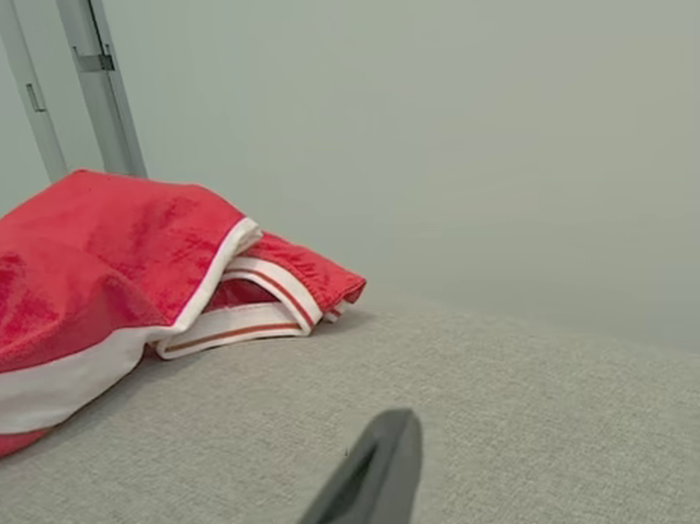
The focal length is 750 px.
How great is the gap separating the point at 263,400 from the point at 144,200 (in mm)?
166

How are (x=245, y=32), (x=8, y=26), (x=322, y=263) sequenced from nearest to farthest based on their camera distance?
(x=322, y=263) < (x=245, y=32) < (x=8, y=26)

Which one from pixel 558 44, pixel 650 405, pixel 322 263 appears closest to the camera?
pixel 650 405

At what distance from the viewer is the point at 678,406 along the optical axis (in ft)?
1.131

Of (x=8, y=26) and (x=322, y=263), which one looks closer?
(x=322, y=263)

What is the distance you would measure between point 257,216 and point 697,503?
2.873ft

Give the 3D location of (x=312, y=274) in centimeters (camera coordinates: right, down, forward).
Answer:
(-2.1, 0.9, 49.4)

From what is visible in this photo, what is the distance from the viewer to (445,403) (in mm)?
376

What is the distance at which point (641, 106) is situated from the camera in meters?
0.674

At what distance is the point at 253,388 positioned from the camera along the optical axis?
42.6cm

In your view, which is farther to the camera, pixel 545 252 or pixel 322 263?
pixel 545 252

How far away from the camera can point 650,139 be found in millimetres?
675

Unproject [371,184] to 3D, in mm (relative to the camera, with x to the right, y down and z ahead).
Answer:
(30, -90, 934)

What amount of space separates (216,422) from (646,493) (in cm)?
22.0

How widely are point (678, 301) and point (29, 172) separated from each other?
0.881m

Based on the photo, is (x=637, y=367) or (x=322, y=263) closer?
(x=637, y=367)

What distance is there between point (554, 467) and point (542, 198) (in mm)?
506

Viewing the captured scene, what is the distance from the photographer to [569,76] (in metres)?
0.716

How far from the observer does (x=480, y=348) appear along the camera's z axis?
0.445 meters

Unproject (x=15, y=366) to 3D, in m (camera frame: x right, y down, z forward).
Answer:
(-0.152, 0.051, 0.391)

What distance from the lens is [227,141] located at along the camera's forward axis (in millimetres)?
1084

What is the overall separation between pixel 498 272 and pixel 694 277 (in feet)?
0.762

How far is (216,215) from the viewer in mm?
507
